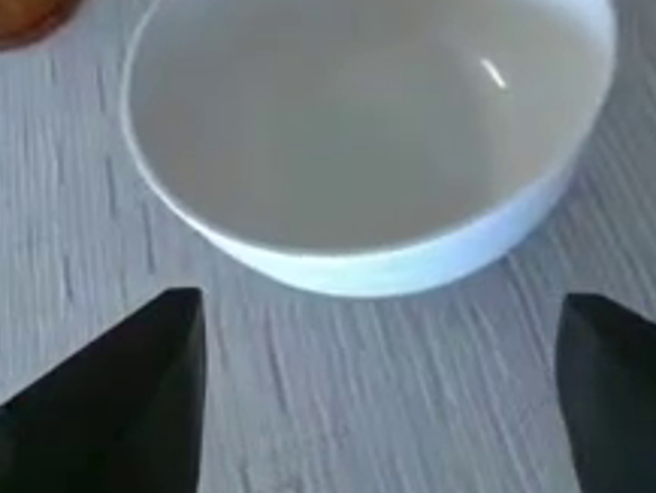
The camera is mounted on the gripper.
Input: Between pixel (43, 137) and pixel (581, 285), which is further from where the shot was taken?
A: pixel (581, 285)
B: pixel (43, 137)
Output: B
Input: Looking at this photo, what's the depth of pixel (31, 71)?
A: 268 mm
B: 425 mm
C: 169 mm
Output: B
Input: Quick one: depth of pixel (609, 285)?
A: 317 mm
B: 565 mm
Output: A
